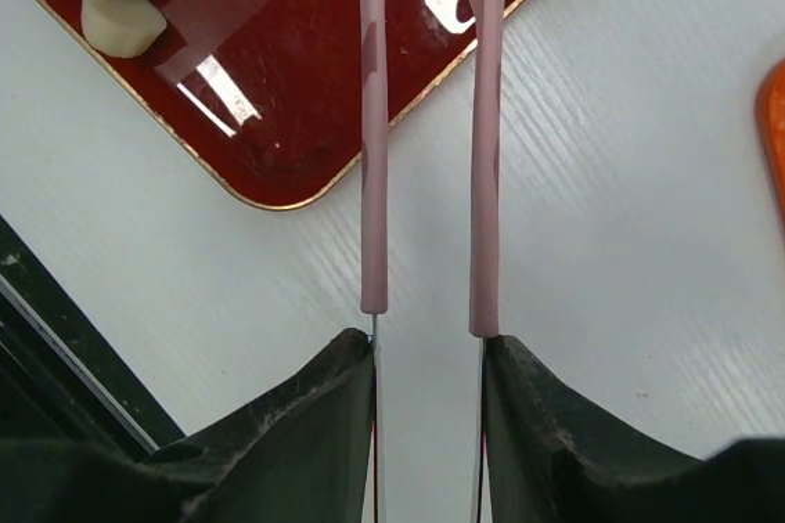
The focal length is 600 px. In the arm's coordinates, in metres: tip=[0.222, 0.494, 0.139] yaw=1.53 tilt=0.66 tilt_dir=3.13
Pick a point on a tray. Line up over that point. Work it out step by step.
Tray: at (272, 114)
Spot straight below the gripper: (437, 249)
Gap right in the image ≈ -0.070 m
Gap up in the image ≈ 0.057 m
Image right, in the arm's axes = (cos(yaw), sin(yaw)) = (cos(1.53), sin(1.53)) = (0.041, 0.999)
Image up, in the arm's axes = (-sin(yaw), cos(yaw)) = (-0.999, 0.041)
Move = gap right × image right + gap up × image up = -0.070 × (0.041, 0.999) + 0.057 × (-0.999, 0.041) = (-0.060, -0.068) m
Target = tip + move = (0.222, 0.494) + (-0.060, -0.068) = (0.162, 0.426) m
Length of the move = √((-0.060)² + (-0.068)²) = 0.091 m
Lined up to begin with (within 0.02 m)? 0.091 ≥ 0.02, so no
